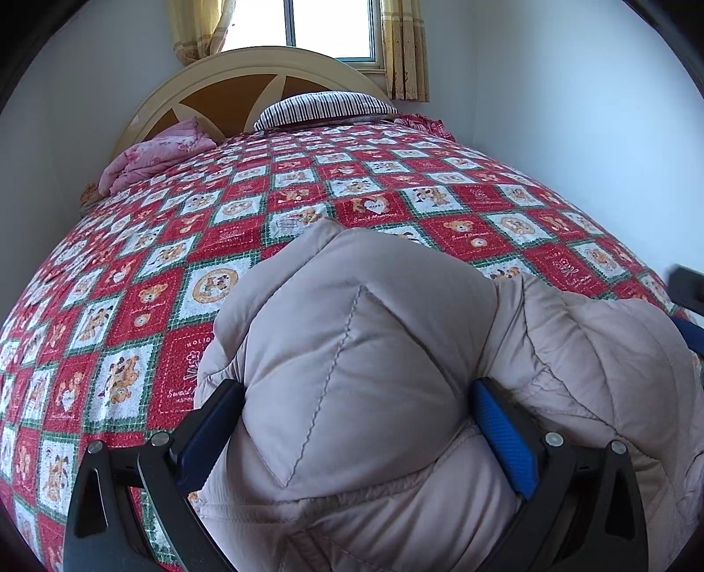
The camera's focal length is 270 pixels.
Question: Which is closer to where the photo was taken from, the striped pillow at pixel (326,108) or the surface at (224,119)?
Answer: The striped pillow at pixel (326,108) is in front.

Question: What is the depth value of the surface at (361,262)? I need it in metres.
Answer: Around 0.111 metres.

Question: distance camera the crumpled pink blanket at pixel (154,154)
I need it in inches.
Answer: 30.5 inches from the camera.

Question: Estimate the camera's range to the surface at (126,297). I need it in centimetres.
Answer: 24.0 centimetres, roughly.

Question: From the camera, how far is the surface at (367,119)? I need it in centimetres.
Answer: It's roughly 101.5 centimetres from the lens.

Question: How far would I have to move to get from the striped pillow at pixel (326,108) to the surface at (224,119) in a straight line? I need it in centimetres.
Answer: Roughly 61.9 centimetres.

